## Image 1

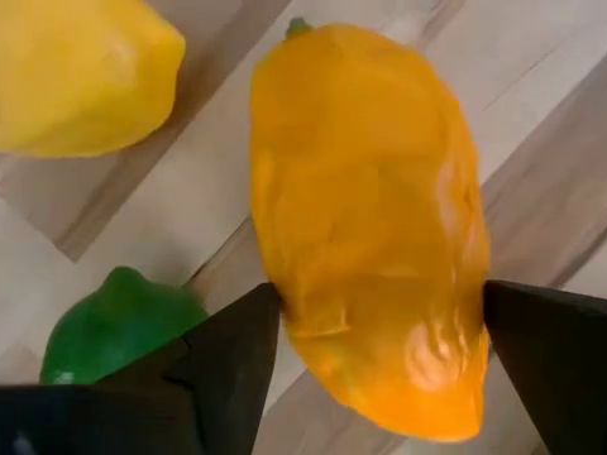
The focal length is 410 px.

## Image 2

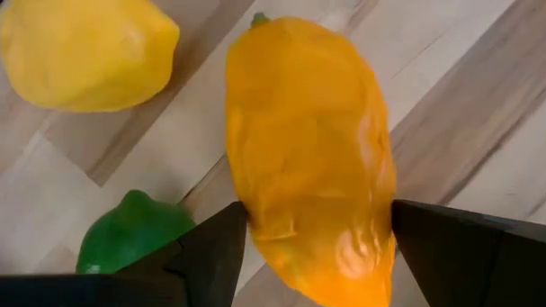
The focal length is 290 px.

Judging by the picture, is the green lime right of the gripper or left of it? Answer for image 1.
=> left
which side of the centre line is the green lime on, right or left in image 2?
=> left
